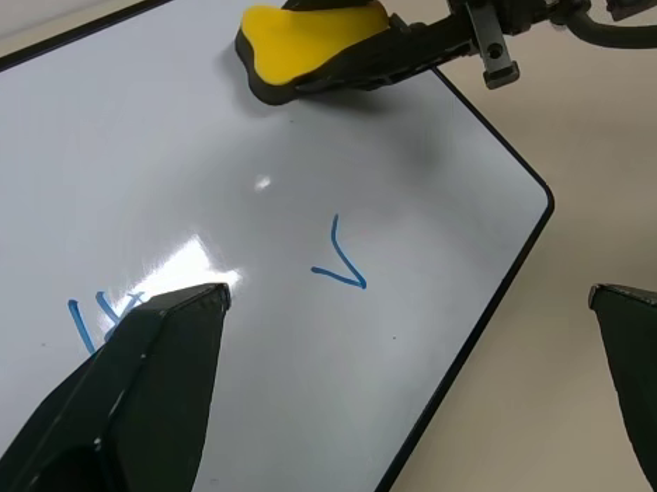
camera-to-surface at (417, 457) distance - 20.2 cm
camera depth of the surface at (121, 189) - 19.1 cm
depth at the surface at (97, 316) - 17.2 cm
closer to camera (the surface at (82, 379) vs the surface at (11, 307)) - The surface at (82, 379)
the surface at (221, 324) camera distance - 10.7 cm
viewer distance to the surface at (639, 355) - 8.4 cm
